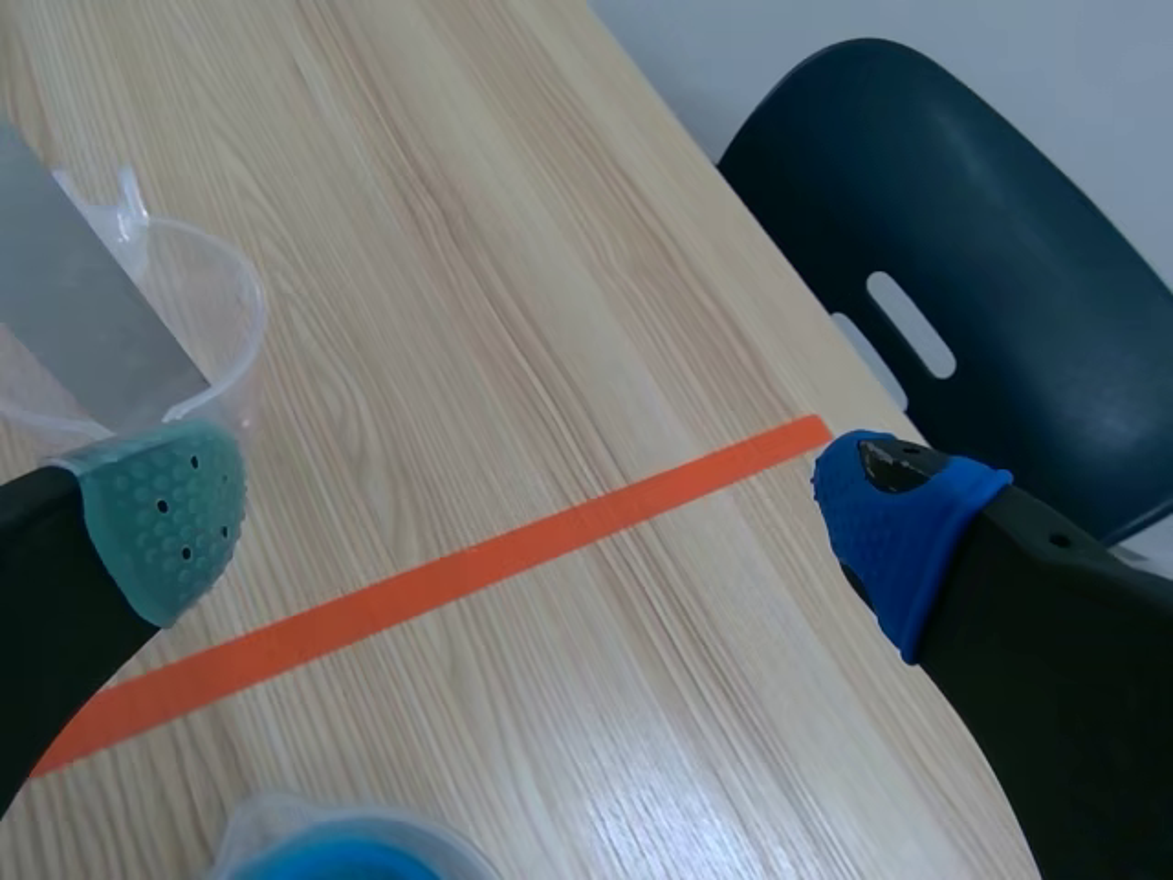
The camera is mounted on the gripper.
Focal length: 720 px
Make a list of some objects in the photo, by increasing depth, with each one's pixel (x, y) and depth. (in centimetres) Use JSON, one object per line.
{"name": "clear plastic cup", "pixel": [277, 836], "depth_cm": 24.9}
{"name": "gray metal spatula", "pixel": [65, 297], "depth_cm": 25.3}
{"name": "orange tape strip", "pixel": [162, 695], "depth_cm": 26.1}
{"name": "clear plastic cup", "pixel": [206, 292], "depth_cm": 28.1}
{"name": "dark blue chair", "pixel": [869, 156], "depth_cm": 57.6}

